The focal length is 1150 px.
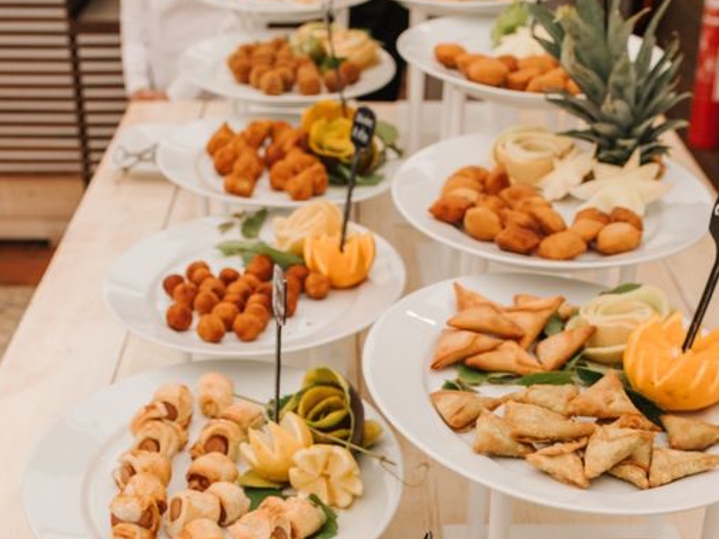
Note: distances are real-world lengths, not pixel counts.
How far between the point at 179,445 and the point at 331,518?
219mm

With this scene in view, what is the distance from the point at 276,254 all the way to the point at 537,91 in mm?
494

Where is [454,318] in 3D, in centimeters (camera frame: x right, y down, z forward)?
(10, 5, 125)

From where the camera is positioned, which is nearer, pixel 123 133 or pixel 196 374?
pixel 196 374

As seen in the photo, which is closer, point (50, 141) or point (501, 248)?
point (501, 248)

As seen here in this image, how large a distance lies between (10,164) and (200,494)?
341cm

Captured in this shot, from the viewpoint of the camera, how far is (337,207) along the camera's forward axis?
1.76 metres

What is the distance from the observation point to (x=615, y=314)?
1274 mm

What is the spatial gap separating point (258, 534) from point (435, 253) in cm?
106

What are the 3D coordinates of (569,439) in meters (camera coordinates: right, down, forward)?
(0.20, 0.16, 1.09)

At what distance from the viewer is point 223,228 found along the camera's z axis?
1711 mm

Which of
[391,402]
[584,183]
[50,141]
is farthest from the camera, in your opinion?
[50,141]

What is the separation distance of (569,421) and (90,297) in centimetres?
106

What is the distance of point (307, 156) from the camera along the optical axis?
1.81 meters

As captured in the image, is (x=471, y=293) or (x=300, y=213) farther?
(x=300, y=213)

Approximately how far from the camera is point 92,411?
1.31 metres

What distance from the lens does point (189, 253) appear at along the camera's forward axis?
64.8 inches

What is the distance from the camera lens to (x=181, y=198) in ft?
7.62

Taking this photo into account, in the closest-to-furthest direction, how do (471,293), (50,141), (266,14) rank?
(471,293) → (266,14) → (50,141)

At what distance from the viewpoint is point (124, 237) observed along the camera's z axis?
6.99ft

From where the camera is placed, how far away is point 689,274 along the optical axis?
199 cm

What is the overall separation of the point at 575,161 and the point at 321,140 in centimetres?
44

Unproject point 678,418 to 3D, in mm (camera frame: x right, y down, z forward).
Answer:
(300, 141, 1089)
